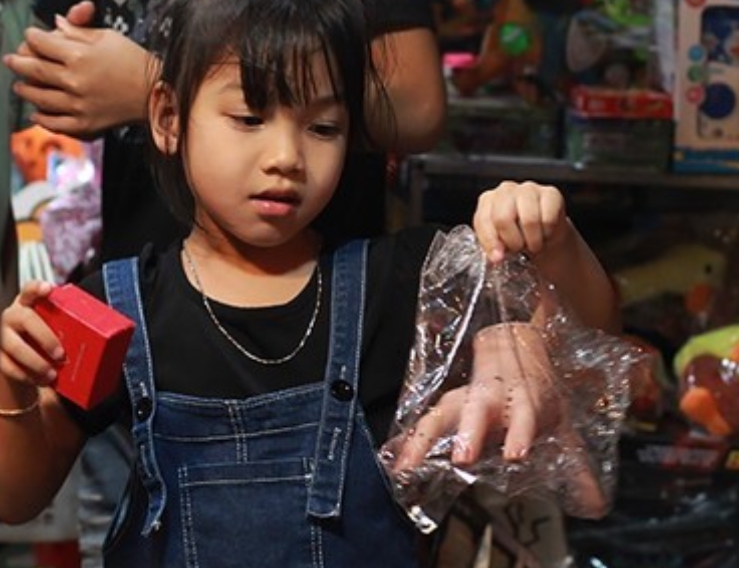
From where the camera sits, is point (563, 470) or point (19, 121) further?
point (19, 121)

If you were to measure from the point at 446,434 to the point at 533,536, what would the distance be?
121 cm

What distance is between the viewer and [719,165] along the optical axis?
10.6 feet

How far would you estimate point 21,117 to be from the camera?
9.33ft

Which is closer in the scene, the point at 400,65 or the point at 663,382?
the point at 400,65

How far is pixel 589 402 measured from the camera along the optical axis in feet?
6.52

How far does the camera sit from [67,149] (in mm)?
3409

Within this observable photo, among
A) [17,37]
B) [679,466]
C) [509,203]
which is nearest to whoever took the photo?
[509,203]

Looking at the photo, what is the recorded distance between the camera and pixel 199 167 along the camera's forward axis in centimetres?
197

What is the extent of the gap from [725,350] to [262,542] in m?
1.37

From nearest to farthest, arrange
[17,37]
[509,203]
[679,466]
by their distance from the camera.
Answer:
[509,203] → [17,37] → [679,466]

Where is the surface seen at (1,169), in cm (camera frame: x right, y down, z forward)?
(-47, -15, 260)

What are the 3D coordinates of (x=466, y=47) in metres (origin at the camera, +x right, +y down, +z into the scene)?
(0.17, -0.41, 3.52)

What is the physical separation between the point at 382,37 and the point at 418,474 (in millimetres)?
496

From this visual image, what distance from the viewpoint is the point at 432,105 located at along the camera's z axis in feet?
7.19

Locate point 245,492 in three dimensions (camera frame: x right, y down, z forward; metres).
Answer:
(-0.12, 0.20, 1.99)

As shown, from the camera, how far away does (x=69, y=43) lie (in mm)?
2169

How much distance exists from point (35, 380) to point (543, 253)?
0.49m

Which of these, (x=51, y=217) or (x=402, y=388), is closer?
(x=402, y=388)

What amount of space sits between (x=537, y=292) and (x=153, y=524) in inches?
17.1

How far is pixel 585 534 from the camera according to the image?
3296 millimetres

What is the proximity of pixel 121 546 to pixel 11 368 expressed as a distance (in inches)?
10.6

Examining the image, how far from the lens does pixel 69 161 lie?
3.39m
